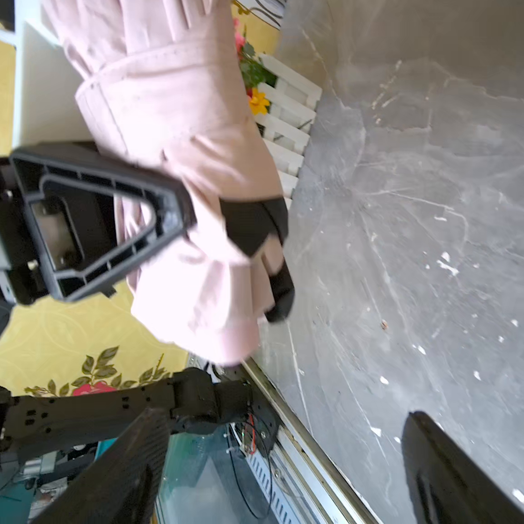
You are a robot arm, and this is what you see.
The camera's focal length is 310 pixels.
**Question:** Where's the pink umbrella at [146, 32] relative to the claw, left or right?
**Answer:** left

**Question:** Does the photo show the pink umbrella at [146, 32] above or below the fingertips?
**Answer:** above

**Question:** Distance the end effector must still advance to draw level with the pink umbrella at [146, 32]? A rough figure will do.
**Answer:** around 7 cm

